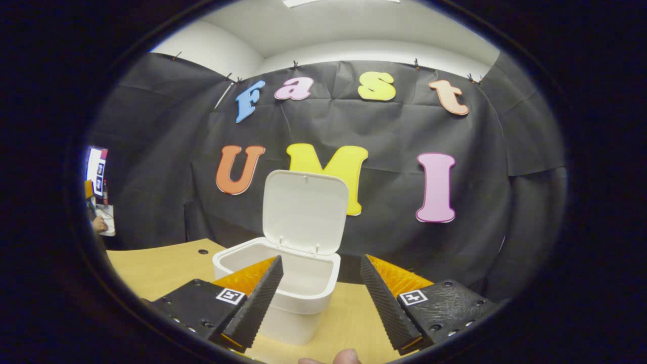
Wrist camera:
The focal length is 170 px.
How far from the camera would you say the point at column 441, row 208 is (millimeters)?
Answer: about 482 mm
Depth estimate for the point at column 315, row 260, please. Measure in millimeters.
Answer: about 354 mm
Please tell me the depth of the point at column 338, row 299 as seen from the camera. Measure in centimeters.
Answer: about 45 cm
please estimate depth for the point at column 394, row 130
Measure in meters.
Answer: about 0.60 m
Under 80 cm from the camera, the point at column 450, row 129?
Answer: yep
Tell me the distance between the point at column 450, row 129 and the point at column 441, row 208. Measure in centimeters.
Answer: about 40 cm
